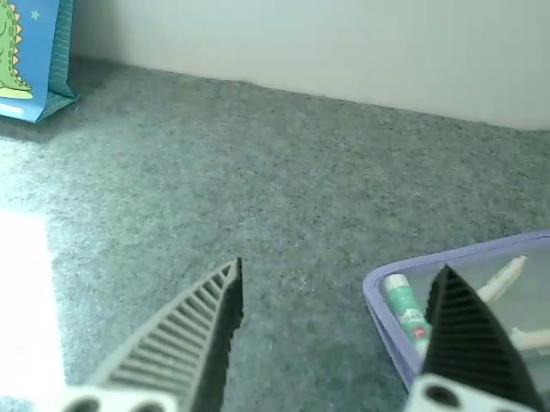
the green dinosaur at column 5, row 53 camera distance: 39.7 cm
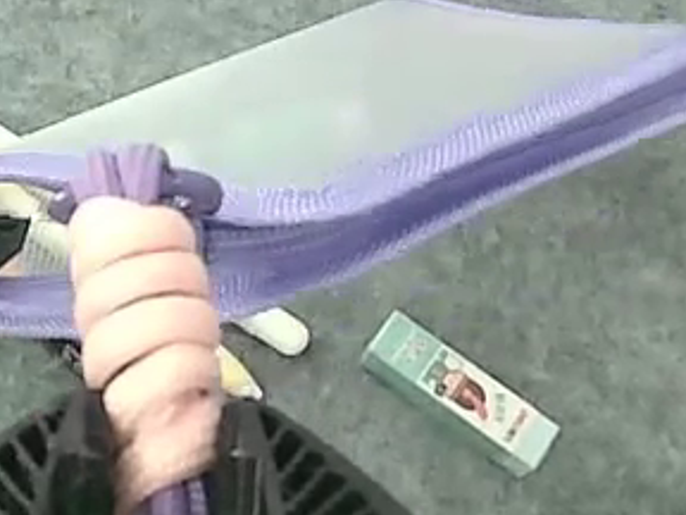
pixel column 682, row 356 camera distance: 35.2 cm
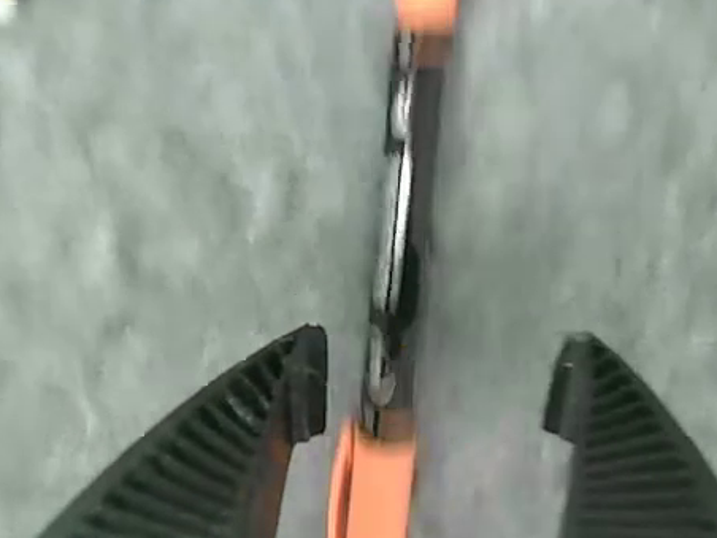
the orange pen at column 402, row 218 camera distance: 12.7 cm
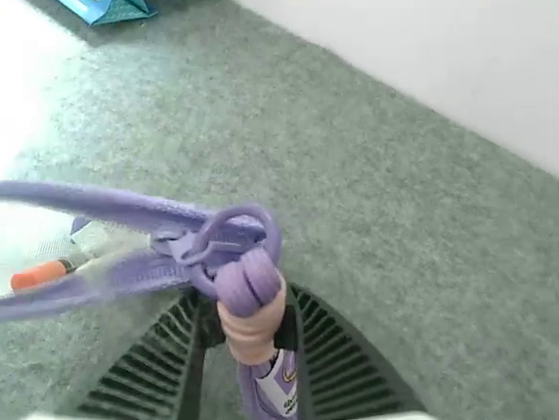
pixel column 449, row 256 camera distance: 34.6 cm
